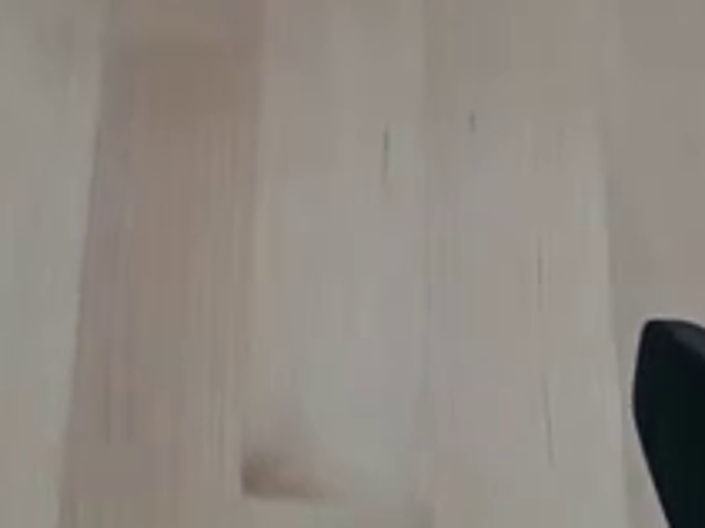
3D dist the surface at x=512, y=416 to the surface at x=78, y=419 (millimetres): 112
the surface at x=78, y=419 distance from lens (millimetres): 283
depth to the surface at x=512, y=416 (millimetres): 286
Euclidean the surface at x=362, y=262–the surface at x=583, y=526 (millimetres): 85
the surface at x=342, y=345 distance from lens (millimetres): 290
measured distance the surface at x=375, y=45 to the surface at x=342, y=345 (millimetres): 90
